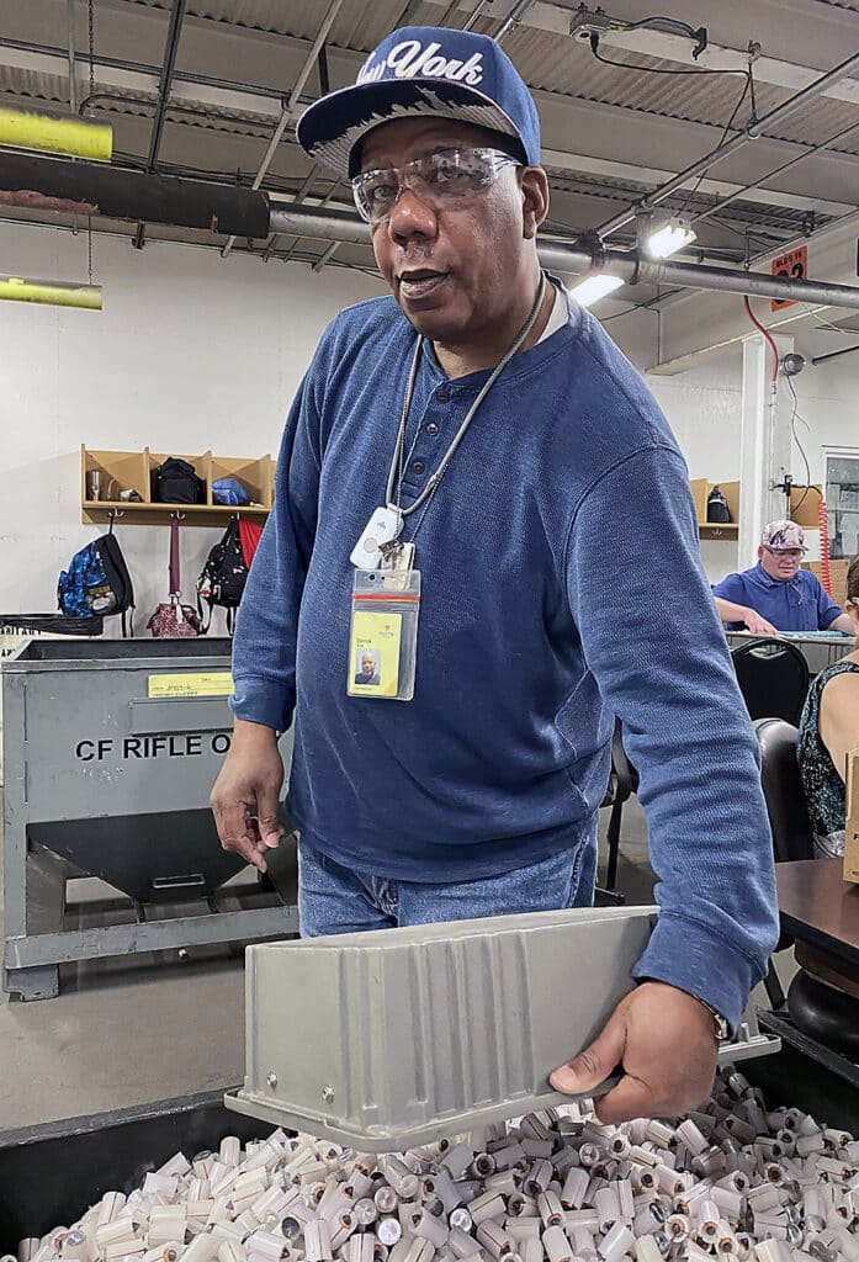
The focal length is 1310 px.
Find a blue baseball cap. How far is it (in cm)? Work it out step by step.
Position in the image: (423, 93)
Opposite edges: (302, 115), (524, 80)
Size in pixels = sqrt((524 - 302)^2 + (115 - 80)^2) = 225 px
Real size: about 21.0 cm
Distance from the camera = focal length * real size / size in pixels = 1310 * 21.0 / 225 = 122.3 cm
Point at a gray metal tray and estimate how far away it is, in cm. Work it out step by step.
Position in the image: (433, 1021)
Opposite edges: (224, 1097), (777, 1040)
Size in pixels = sqrt((777 - 224)^2 + (1097 - 1040)^2) = 556 px
Real size: about 47.0 cm
Distance from the camera = focal length * real size / size in pixels = 1310 * 47.0 / 556 = 110.7 cm
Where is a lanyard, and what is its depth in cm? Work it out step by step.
Position in the image: (461, 431)
Opposite edges: (385, 500), (544, 275)
Size in pixels = sqrt((544 - 385)^2 + (500 - 275)^2) = 276 px
Real size: about 27.5 cm
Distance from the camera = focal length * real size / size in pixels = 1310 * 27.5 / 276 = 130.5 cm
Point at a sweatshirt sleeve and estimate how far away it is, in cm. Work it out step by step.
Position in the image: (678, 727)
Opposite edges: (622, 460), (738, 1019)
Size in pixels = sqrt((738 - 622)^2 + (1019 - 460)^2) = 571 px
Real size: about 48.8 cm
Distance from the camera = focal length * real size / size in pixels = 1310 * 48.8 / 571 = 112.0 cm
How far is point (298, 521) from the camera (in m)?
1.549
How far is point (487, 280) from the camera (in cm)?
123.5
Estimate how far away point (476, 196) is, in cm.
122.5
